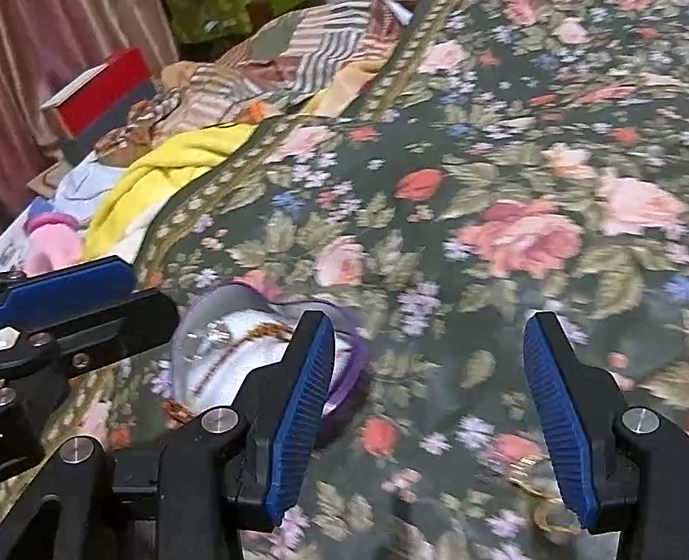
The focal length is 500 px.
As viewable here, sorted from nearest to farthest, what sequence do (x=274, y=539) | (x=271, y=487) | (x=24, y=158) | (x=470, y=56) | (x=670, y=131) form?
1. (x=271, y=487)
2. (x=274, y=539)
3. (x=670, y=131)
4. (x=470, y=56)
5. (x=24, y=158)

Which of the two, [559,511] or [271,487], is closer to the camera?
[271,487]

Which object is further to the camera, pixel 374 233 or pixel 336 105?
pixel 336 105

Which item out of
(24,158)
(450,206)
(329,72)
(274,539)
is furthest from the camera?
(24,158)

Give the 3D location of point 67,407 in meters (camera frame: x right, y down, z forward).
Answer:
(-0.219, 0.106, 0.339)

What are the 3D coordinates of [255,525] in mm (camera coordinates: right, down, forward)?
(-15, 38, 69)

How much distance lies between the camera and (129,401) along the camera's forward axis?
0.28 m

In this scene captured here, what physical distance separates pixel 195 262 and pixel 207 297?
0.07m

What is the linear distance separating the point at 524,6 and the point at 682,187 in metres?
0.40

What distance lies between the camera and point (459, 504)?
197 mm

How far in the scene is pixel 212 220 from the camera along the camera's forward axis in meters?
0.36

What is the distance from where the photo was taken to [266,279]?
0.30 metres

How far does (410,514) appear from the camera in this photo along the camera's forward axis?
0.20 m

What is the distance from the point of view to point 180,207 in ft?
1.28

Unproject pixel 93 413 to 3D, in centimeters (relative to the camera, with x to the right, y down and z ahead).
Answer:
(-17.5, 9.6, 30.6)

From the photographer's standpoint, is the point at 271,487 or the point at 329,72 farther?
the point at 329,72

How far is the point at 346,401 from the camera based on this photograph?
0.757 ft

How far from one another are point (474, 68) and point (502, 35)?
0.07 metres

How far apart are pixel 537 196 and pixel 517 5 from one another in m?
0.41

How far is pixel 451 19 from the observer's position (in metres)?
0.54

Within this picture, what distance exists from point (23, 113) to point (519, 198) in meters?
1.73

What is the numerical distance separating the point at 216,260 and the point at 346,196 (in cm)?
9.8

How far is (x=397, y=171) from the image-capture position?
1.054 feet
